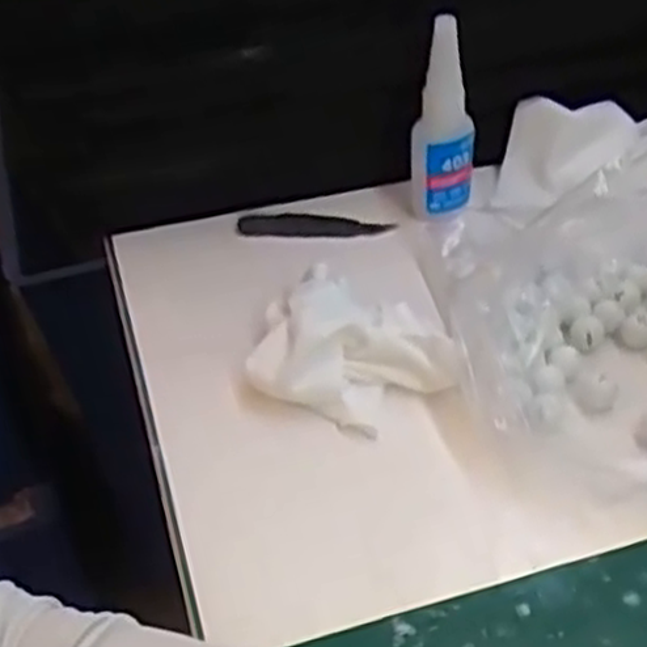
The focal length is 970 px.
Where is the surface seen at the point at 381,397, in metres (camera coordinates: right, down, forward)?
(0.027, 0.035, 0.448)

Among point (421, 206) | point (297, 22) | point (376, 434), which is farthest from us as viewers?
point (421, 206)

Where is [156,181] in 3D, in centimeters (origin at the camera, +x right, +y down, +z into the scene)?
(-8.3, -7.0, 51.8)

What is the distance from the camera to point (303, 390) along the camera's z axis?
0.437 meters

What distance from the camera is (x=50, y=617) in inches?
12.26

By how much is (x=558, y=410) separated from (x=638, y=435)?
0.121 ft

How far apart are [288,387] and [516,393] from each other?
102 mm

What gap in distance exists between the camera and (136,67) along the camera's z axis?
484 millimetres

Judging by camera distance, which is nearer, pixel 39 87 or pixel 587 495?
pixel 587 495

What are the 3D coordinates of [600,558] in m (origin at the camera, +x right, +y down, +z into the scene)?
(0.112, 0.094, 0.375)

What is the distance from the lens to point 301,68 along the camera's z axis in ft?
1.644

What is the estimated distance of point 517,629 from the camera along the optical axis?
35.3 cm

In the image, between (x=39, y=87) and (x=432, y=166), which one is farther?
(x=432, y=166)

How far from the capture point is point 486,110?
569 millimetres

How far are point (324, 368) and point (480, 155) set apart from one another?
0.202 m

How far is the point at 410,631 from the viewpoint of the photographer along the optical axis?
0.355 metres

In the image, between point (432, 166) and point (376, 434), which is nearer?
point (376, 434)

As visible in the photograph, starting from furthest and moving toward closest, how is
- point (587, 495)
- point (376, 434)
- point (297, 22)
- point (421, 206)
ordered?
point (421, 206) > point (297, 22) > point (376, 434) > point (587, 495)

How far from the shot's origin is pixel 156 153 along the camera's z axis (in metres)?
0.503

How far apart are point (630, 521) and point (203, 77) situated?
0.293m

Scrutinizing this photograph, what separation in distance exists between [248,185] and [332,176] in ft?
0.157

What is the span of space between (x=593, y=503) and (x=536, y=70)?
0.918 ft

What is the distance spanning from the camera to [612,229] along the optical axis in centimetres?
44.0
